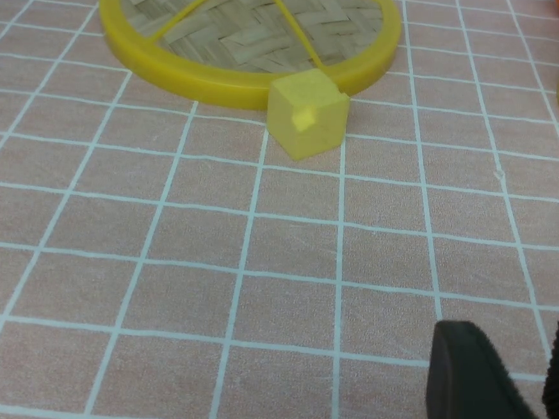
Q: Depth estimate for the spot at pixel 366,142, please. Report lengths in mm. Roughly is fine.
A: The distance from the camera to the spot at pixel 366,142 is 395 mm.
Q: Of the spot at pixel 147,254 and the spot at pixel 130,70, which sits deeper in the scene?
A: Between the spot at pixel 147,254 and the spot at pixel 130,70, the greater distance from the camera belongs to the spot at pixel 130,70.
Q: Report the depth value at the spot at pixel 246,254. Report lengths in mm. Roughly is fine.
A: The camera is separated from the spot at pixel 246,254 by 310 mm.
Q: I'd like the distance from the camera to the spot at pixel 477,213. Report lengths in mm. Roughly is fine.
A: From the lens, the spot at pixel 477,213 is about 357 mm away.
Q: Depth check: which is nearer the camera, the spot at pixel 141,201 or the spot at pixel 95,368?
A: Of the spot at pixel 141,201 and the spot at pixel 95,368, the one in front from the camera's view is the spot at pixel 95,368.
